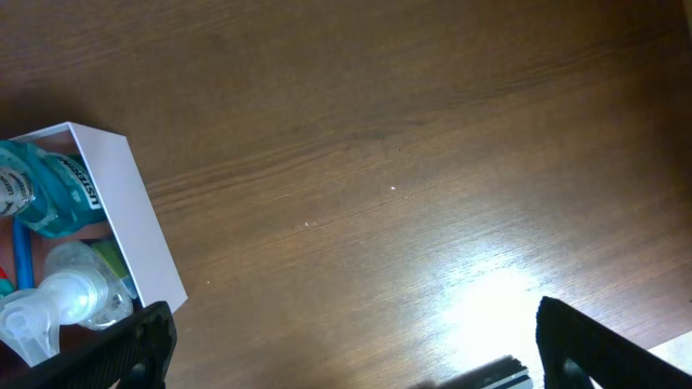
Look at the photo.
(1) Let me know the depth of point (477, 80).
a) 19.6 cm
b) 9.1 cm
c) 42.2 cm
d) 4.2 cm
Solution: c
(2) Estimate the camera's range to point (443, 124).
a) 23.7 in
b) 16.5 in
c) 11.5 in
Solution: b
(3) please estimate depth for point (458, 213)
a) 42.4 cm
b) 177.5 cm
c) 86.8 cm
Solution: a
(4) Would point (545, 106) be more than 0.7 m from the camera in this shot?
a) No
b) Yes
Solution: a
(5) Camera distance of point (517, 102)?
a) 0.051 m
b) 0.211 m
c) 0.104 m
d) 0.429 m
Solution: d
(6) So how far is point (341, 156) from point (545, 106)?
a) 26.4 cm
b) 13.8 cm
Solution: a
